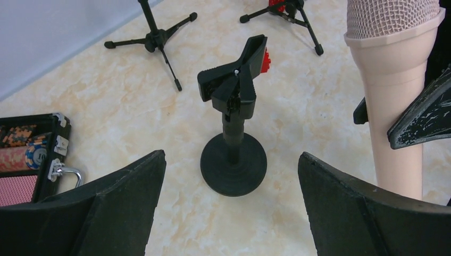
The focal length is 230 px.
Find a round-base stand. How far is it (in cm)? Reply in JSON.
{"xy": [234, 180], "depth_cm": 35.9}
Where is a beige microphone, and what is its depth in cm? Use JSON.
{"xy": [390, 34], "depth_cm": 12.4}
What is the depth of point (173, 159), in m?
0.392
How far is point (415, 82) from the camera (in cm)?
14.1
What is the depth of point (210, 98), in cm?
19.7
